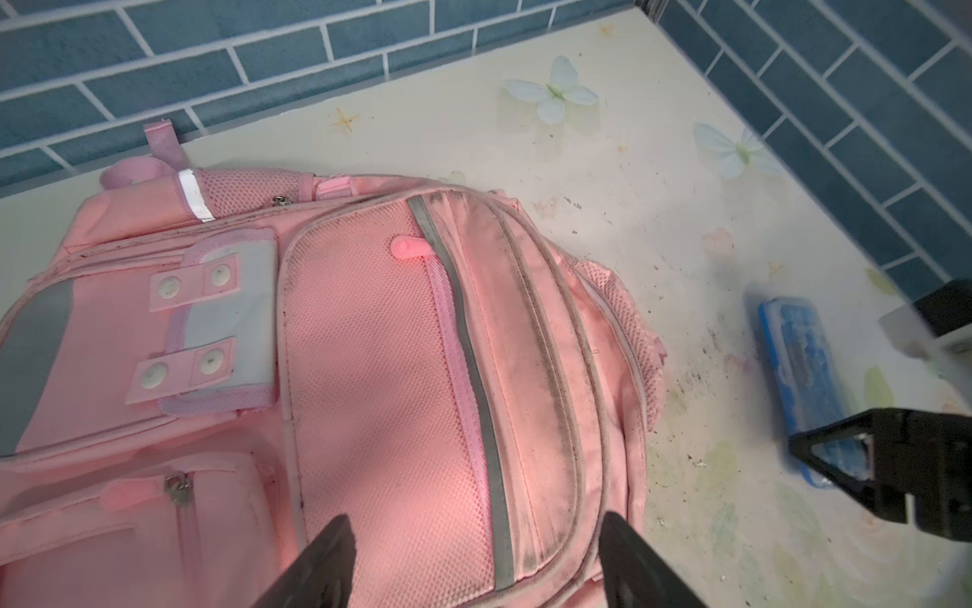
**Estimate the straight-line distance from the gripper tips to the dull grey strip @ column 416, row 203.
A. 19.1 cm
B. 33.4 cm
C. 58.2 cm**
A. 19.1 cm

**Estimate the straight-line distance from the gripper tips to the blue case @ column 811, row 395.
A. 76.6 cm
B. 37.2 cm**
B. 37.2 cm

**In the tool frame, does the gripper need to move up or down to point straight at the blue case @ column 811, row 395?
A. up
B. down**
B. down

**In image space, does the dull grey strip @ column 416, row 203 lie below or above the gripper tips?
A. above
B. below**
A. above

